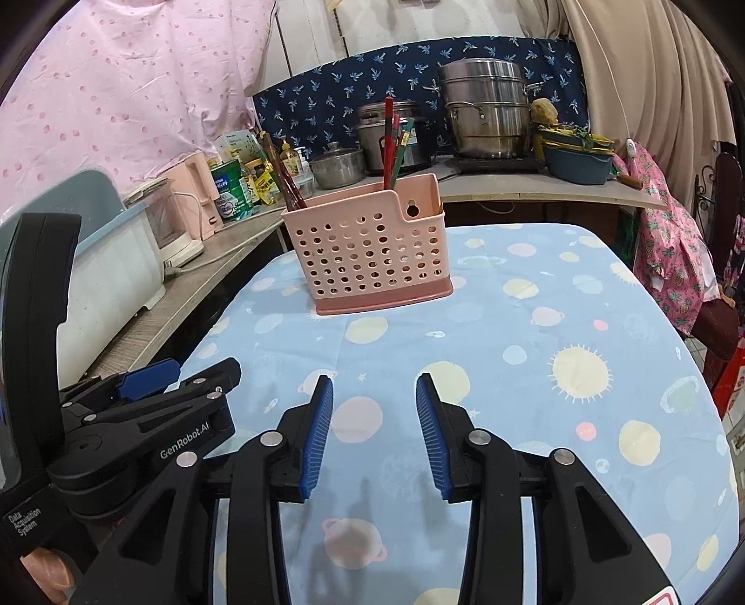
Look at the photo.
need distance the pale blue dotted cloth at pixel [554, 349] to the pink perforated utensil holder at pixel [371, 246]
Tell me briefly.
About 9.0 inches.
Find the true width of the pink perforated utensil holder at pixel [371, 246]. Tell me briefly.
Something like 7.1 inches.
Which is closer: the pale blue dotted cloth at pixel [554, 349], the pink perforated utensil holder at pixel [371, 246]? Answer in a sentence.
The pale blue dotted cloth is nearer.
